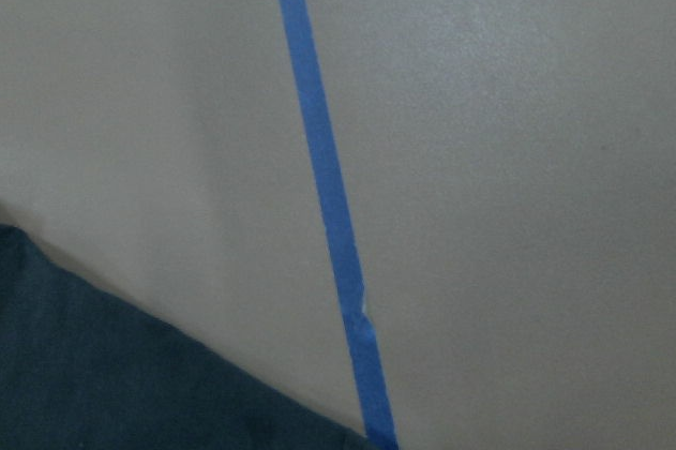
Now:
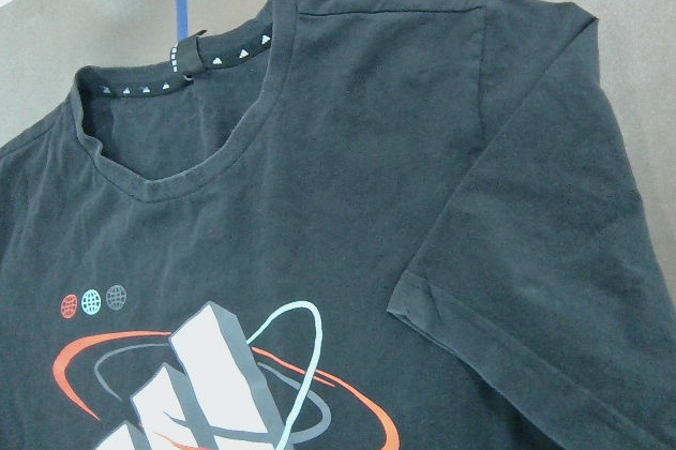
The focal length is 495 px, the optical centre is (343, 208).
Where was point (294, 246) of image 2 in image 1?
out of view
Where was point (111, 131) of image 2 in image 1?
out of view
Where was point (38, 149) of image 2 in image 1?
out of view
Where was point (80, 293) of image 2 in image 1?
out of view
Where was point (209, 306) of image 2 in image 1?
out of view
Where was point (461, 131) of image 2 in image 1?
out of view
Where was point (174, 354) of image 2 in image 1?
out of view
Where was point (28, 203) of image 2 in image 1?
out of view
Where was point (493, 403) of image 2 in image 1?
out of view
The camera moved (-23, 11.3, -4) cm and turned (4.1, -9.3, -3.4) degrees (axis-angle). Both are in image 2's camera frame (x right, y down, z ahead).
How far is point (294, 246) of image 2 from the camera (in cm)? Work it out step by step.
Same point in image 1: out of view, so can't triangulate
Depth by eye ≈ 30.3 cm
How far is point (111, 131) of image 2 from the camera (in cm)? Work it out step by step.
Same point in image 1: out of view, so can't triangulate
Depth by eye ≈ 38.1 cm
